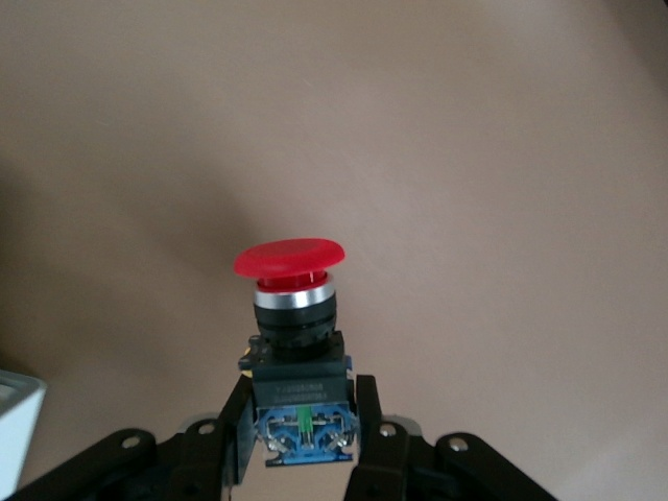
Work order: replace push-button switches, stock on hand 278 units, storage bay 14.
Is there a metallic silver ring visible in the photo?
Yes, there is.
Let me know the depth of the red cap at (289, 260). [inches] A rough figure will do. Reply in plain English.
5 inches from the camera.
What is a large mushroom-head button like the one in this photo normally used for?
Stopping a machine in an emergency
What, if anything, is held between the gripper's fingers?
The gripper is holding a push-button switch with a red mushroom-shaped top.
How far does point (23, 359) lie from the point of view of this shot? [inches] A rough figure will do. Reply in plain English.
About 13 inches from the camera.
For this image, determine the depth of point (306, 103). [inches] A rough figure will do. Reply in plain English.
I'd say 13 inches.
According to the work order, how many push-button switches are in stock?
278 units
